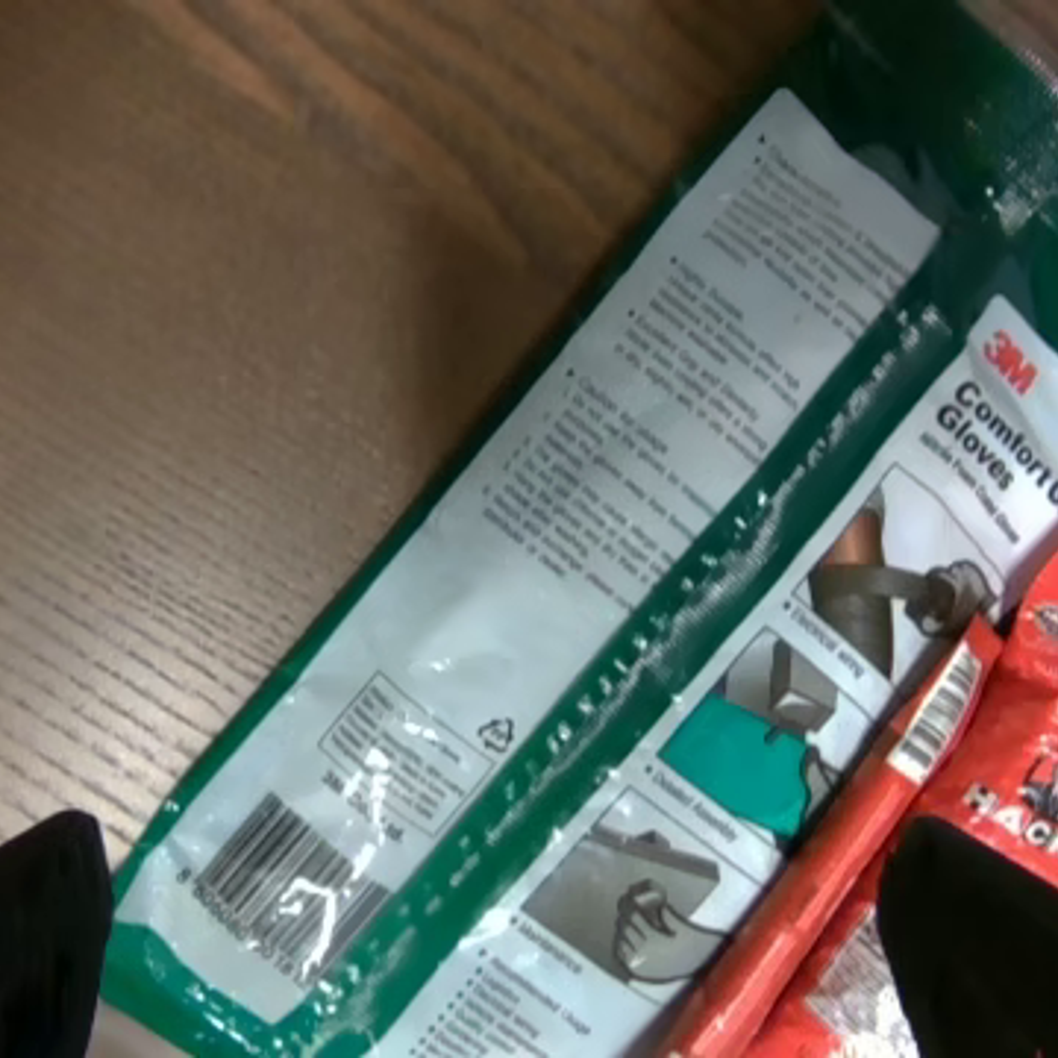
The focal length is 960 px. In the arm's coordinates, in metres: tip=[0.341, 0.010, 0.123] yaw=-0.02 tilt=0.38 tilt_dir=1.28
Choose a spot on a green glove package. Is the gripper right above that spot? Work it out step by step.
Green glove package: at (659, 592)
Going straight down, the gripper lands at: (429, 635)
Error right in the picture ≈ 0.051 m
Error up in the picture ≈ 0.010 m
Picture right, in the arm's axes = (cos(yaw), sin(yaw)) = (cos(-0.02), sin(-0.02)) = (1.000, -0.020)
Picture up, in the arm's axes = (-sin(yaw), cos(yaw)) = (0.020, 1.000)
Move = error right · picture right + error up · picture up = 0.051 · (1.000, -0.020) + 0.010 · (0.020, 1.000) = (0.051, 0.009) m
Goal = tip + move = (0.341, 0.010) + (0.051, 0.009) = (0.392, 0.019) m
Distance to move = √(0.051² + 0.009²) = 0.052 m
Lined up (within 0.02 m)? 0.052 ≥ 0.02, so no
